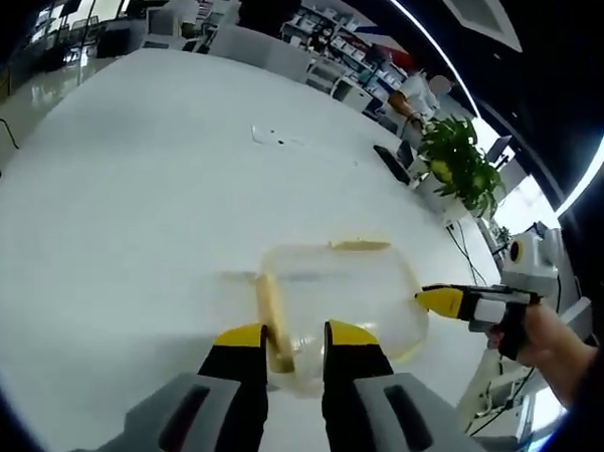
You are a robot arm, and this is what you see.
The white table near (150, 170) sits 18.6 cm from the camera.
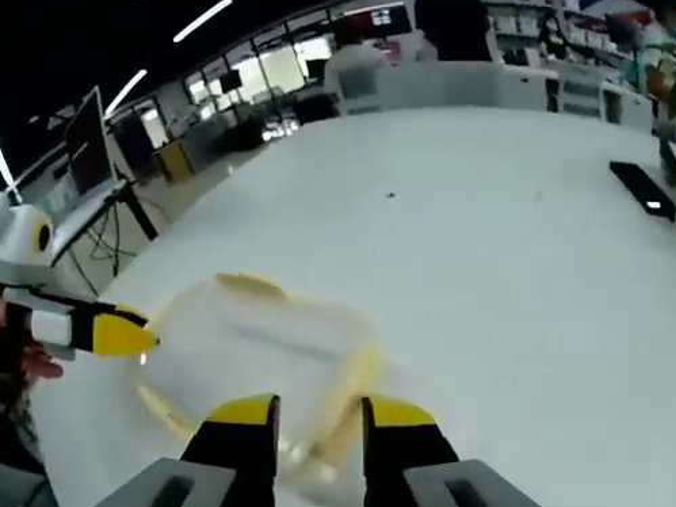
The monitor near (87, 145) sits 46.7 cm from the camera.
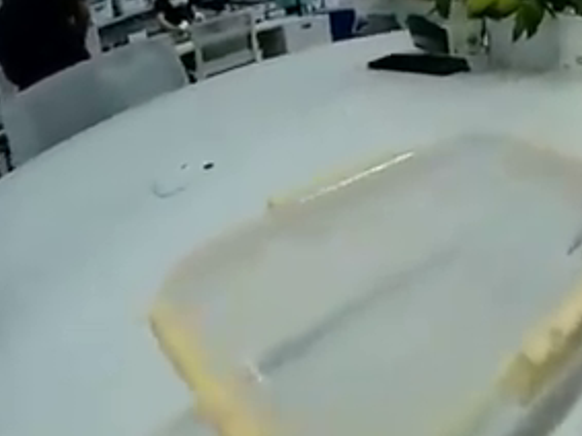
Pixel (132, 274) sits 29.1 cm from the camera.
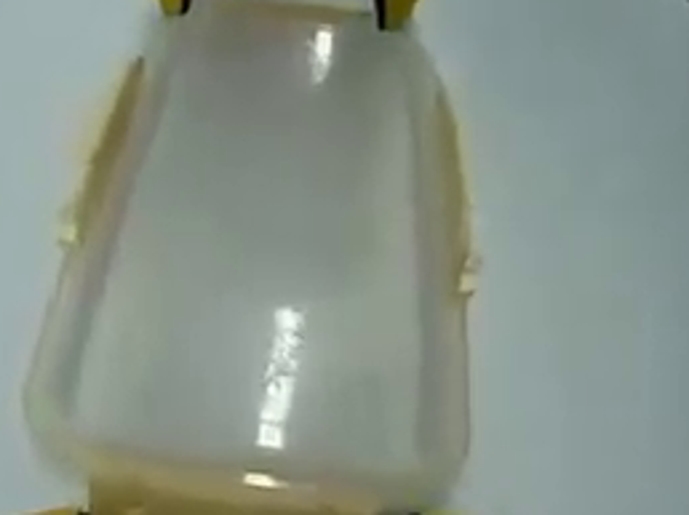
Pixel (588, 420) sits 15.0 cm from the camera.
